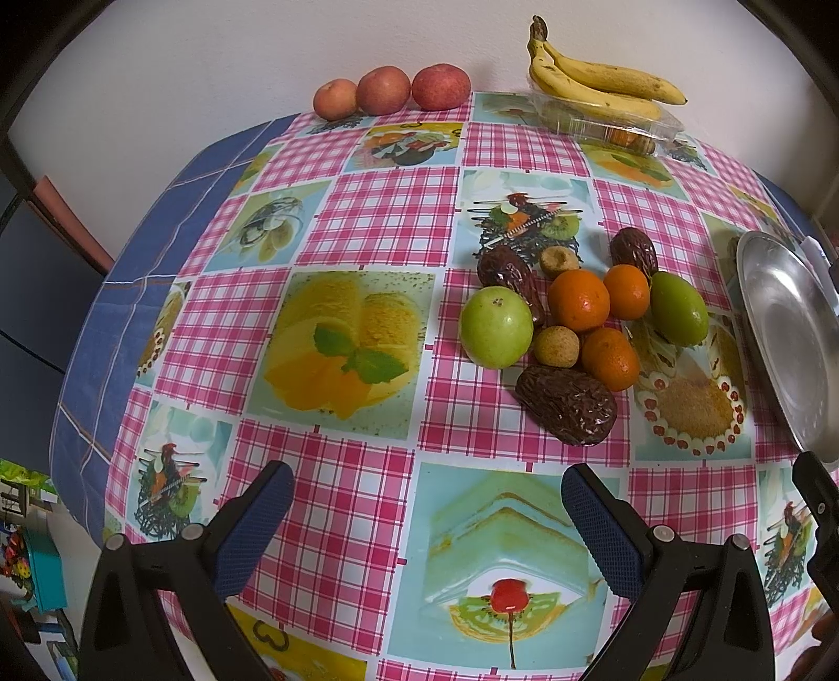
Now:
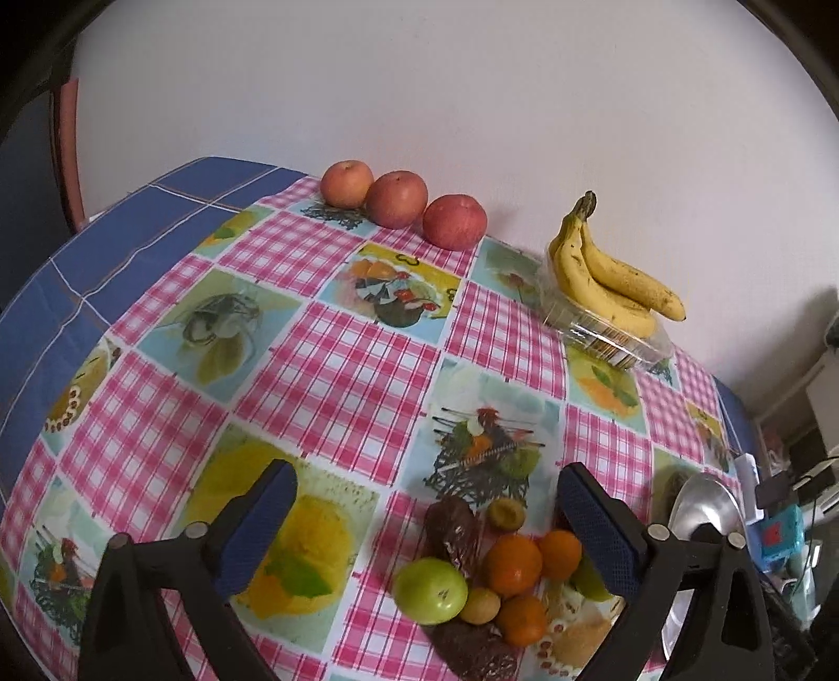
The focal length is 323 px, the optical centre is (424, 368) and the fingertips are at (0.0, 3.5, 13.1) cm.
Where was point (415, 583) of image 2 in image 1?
[470, 309]
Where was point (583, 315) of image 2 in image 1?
[579, 110]
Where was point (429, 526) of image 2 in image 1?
[481, 274]
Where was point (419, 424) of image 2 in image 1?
[457, 217]
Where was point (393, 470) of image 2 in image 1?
[442, 254]
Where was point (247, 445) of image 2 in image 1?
[311, 280]
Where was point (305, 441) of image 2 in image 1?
[360, 258]
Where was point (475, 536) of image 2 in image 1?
[537, 288]
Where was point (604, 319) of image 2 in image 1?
[597, 105]
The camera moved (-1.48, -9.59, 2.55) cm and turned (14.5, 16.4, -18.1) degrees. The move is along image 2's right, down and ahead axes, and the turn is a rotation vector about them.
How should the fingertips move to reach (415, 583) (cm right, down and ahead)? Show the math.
Match in image 1: (470, 309)
Lens distortion: too large to triangulate
Depth ≈ 13.2 cm
Right of the camera ≈ -0.4 cm
Down from the camera ≈ 10.5 cm
From the fingertips = (right, down, depth) - fingertips = (-0.4, 10.5, 13.2) - (0.0, 3.5, 13.1) = (-0.4, 7.0, 0.1) cm
Is that point where the fingertips would close? no
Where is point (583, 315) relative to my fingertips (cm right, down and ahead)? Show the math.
Match in image 1: (579, 110)
Lens distortion: too large to triangulate
Depth ≈ 30.1 cm
Right of the camera ≈ 16.4 cm
Down from the camera ≈ -5.5 cm
From the fingertips = (right, down, depth) - fingertips = (16.4, -5.5, 30.1) - (0.0, 3.5, 13.1) = (16.4, -9.0, 17.0) cm
Is that point where the fingertips would close? no
